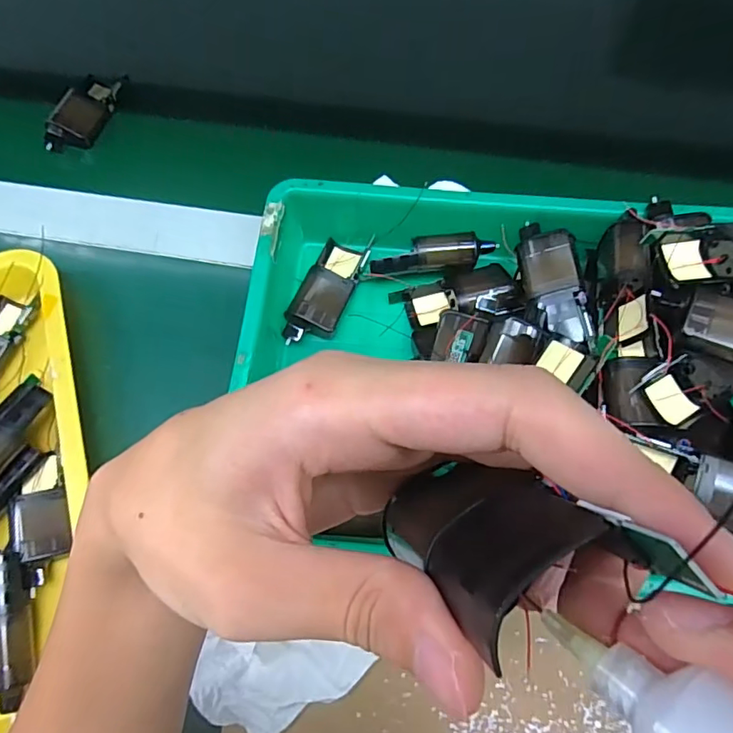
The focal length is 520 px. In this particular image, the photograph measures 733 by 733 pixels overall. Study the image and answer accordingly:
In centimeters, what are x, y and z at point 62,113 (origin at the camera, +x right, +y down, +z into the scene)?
(-27.0, -22.4, 46.2)

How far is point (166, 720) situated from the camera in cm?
21.6

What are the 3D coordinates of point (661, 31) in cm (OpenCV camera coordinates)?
(44.2, -50.2, 78.0)

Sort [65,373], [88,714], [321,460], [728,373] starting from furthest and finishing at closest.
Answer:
[65,373] → [728,373] → [88,714] → [321,460]

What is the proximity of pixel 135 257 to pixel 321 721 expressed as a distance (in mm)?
358

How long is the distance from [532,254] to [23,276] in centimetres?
37.2

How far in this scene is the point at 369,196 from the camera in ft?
1.19

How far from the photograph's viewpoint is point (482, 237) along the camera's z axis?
37.0cm

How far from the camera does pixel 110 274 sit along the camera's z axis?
0.42 m

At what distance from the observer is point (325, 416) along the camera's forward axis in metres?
0.11

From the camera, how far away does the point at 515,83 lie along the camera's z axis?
34.49 inches

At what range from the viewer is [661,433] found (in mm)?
291

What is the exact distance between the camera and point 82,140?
1.533 ft

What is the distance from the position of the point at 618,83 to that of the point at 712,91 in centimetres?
13.9

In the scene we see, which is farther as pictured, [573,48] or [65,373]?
[573,48]

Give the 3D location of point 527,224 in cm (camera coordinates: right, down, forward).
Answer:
(11.1, -9.9, 36.1)

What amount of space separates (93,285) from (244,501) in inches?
14.36

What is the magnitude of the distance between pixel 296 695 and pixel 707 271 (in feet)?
1.14

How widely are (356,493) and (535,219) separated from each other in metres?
0.27

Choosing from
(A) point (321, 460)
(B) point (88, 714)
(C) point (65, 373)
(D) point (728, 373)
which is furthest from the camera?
(C) point (65, 373)

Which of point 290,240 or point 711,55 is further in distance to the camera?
point 711,55

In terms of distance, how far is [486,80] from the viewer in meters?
0.89

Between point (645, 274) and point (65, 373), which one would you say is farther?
point (65, 373)
